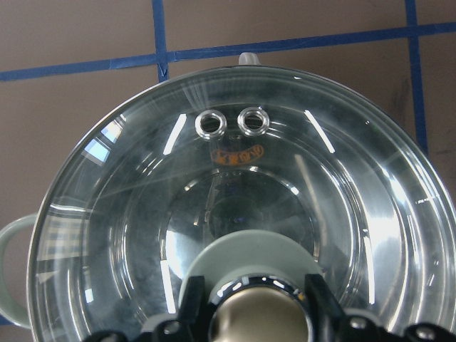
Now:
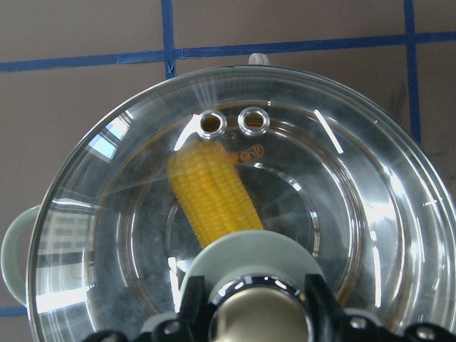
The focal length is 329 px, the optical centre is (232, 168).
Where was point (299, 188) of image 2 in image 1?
[297, 191]
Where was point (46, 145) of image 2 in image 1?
[42, 153]
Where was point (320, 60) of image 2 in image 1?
[317, 57]
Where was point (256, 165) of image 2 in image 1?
[252, 169]
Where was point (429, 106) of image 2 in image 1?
[435, 101]
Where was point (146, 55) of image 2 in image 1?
[138, 60]
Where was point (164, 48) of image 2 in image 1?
[156, 52]
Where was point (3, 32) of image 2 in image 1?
out of view
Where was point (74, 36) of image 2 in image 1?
[66, 43]
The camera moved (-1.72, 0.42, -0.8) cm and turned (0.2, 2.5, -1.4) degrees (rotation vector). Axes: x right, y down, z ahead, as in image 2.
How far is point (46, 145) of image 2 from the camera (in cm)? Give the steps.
Same point in image 1: (42, 153)
Lens distortion: small
With the camera's turn undone = (42, 153) rotated by (-0.2, -2.5, 1.4) degrees = (23, 149)
Shift in x = 23 - 46 = -23 px
Pixels from centre = 23 - 232 = -209 px
Depth = (focal length * move right - pixels from centre * move ahead) / shift = (329 * (-1.72) - (-209) * (-0.8)) / (-23) = (-565.88 - 167.2) / (-23) = -733.08 / (-23) = 31.9 cm
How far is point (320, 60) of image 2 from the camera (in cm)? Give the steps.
Same point in image 1: (317, 57)
Lens distortion: small
With the camera's turn undone = (317, 57) rotated by (-0.2, -2.5, 1.4) degrees = (304, 61)
Shift in x = 304 - 320 = -16 px
Pixels from centre = 304 - 232 = 72 px
Depth = (focal length * move right - pixels from centre * move ahead) / shift = (329 * (-1.72) - 72 * (-0.8)) / (-16) = (-565.88 - (-57.6)) / (-16) = -508.28 / (-16) = 31.8 cm
